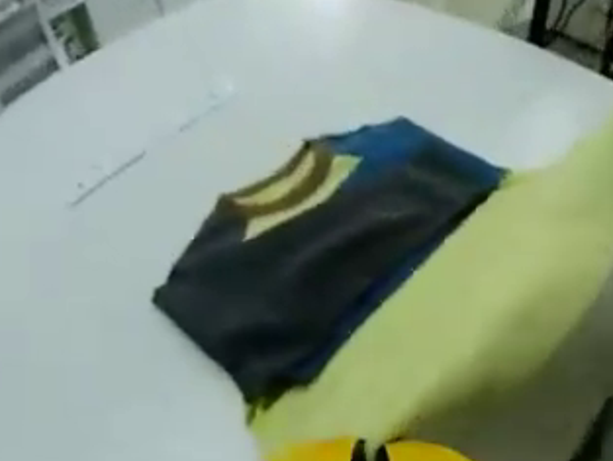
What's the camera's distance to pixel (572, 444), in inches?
8.9 inches or so.
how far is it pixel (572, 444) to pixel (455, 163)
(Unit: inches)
Just about 11.8 inches.
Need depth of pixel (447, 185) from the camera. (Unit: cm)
That's 40.2 centimeters.
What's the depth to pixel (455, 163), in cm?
42.1 centimeters.
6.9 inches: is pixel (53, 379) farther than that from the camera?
Yes.
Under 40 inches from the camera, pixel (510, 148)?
Yes.
